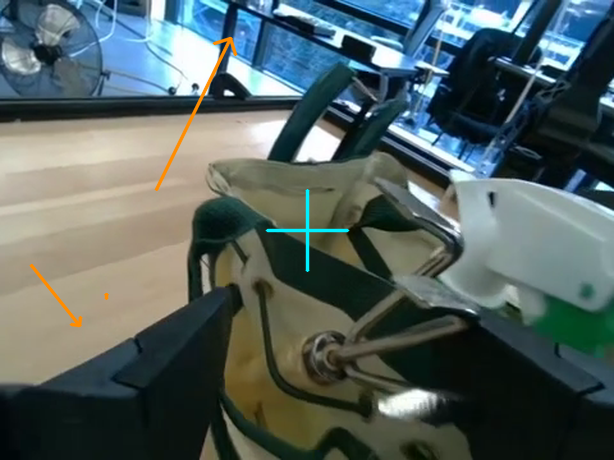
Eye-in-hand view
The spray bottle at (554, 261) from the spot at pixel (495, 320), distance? about 0.05 meters
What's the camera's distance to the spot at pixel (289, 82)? about 4.02 meters
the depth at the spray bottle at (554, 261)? about 0.12 meters
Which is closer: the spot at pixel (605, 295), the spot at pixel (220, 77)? the spot at pixel (605, 295)
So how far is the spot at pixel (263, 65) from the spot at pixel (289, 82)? about 0.37 meters
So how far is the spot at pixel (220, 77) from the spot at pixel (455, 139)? about 2.58 meters
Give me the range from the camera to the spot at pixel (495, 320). about 0.08 meters
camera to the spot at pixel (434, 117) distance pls about 2.96 meters
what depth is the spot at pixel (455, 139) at about 2.93 meters
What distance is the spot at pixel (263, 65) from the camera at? about 4.16 meters
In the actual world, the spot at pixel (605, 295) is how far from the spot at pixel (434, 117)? about 3.08 meters
